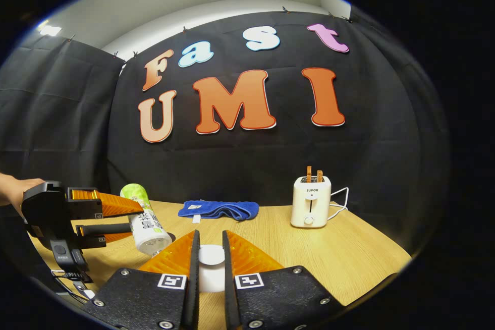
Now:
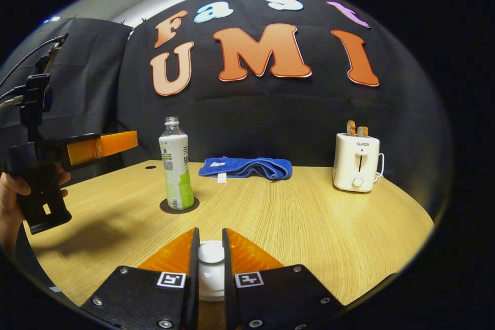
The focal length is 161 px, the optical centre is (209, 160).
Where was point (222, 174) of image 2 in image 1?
[197, 216]
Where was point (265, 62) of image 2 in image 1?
[236, 115]
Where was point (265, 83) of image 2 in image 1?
[234, 135]
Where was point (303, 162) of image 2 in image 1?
[270, 202]
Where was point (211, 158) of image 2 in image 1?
[190, 200]
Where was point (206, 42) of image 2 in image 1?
[187, 91]
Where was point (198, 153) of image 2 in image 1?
[179, 196]
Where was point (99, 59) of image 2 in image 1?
[93, 96]
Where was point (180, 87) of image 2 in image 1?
[164, 136]
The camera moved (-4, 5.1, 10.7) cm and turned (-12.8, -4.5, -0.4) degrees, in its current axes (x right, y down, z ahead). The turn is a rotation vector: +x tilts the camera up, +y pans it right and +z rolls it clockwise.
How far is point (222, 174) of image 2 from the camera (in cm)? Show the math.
Same point in image 1: (197, 216)
Lens distortion: too large to triangulate
Depth ≈ 50.8 cm
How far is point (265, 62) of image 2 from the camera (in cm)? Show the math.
Same point in image 1: (236, 115)
Lens distortion: too large to triangulate
Depth ≈ 43.0 cm
